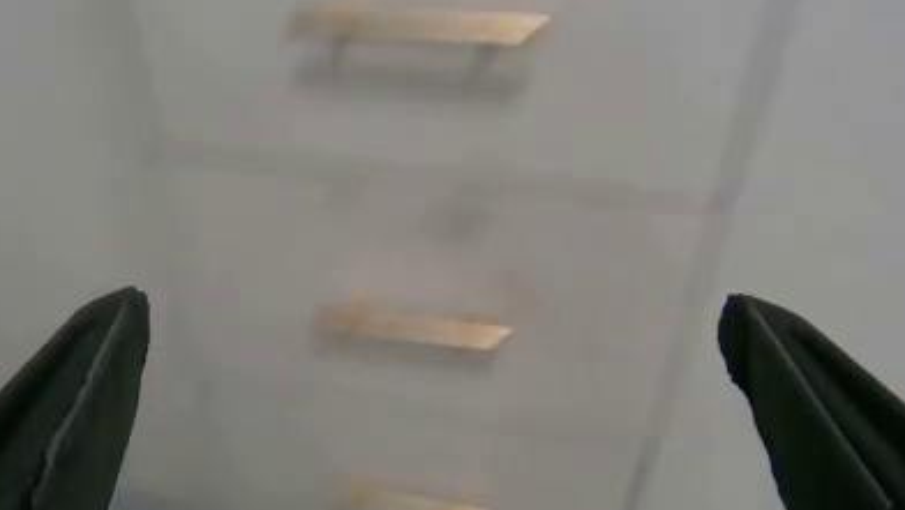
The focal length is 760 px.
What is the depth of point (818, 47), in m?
0.421
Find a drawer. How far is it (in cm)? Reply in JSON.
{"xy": [601, 105], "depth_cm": 46.8}
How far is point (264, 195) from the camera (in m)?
0.566
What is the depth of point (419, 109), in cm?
49.5
